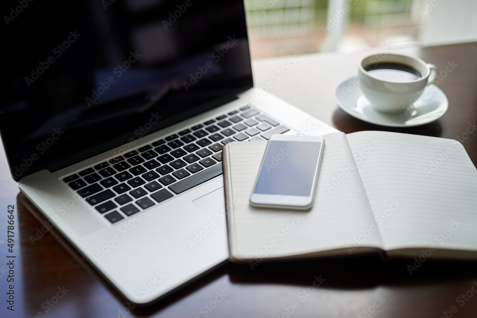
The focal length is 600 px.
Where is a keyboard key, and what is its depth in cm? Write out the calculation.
Pixel: (196, 179)
Edge pixels: (171, 190), (221, 168)
Size in pixels = sqrt((221 - 171)**2 + (190 - 168)**2) = 55 px
True size ~ 6.3 cm
Distance from the camera = focal length * true size / size in pixels = 600 * 6.3 / 55 = 68.7 cm
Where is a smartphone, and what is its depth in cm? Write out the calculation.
Pixel: (288, 172)
Edge pixels: (268, 207), (309, 136)
Size in pixels = sqrt((309 - 268)**2 + (207 - 136)**2) = 82 px
True size ~ 9.1 cm
Distance from the camera = focal length * true size / size in pixels = 600 * 9.1 / 82 = 66.6 cm
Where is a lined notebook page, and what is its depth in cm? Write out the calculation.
Pixel: (291, 224)
Edge pixels: (227, 204), (370, 210)
Size in pixels = sqrt((370 - 227)**2 + (210 - 204)**2) = 143 px
True size ~ 14.8 cm
Distance from the camera = focal length * true size / size in pixels = 600 * 14.8 / 143 = 62.1 cm
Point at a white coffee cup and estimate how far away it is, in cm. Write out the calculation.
Pixel: (392, 87)
Edge pixels: (359, 85), (435, 78)
Size in pixels = sqrt((435 - 359)**2 + (85 - 78)**2) = 76 px
True size ~ 10.1 cm
Distance from the camera = focal length * true size / size in pixels = 600 * 10.1 / 76 = 79.7 cm
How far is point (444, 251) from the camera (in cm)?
59.5
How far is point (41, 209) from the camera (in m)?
0.664
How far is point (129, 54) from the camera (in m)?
0.743
